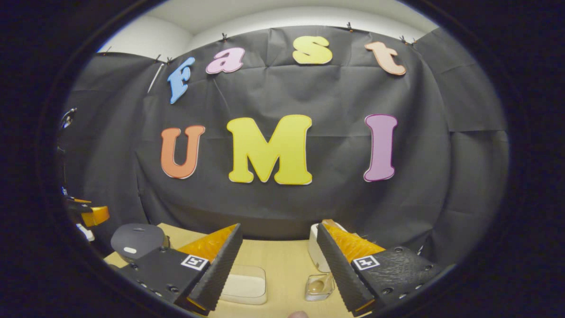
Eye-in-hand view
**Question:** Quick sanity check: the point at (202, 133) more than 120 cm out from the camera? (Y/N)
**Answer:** N

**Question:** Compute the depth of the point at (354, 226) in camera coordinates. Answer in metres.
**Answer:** 0.606

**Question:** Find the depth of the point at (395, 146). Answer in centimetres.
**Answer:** 51.8

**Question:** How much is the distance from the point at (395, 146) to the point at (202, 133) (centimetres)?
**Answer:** 86.7

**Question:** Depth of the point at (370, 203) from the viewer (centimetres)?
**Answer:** 56.8

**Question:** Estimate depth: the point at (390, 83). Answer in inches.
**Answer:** 20.5

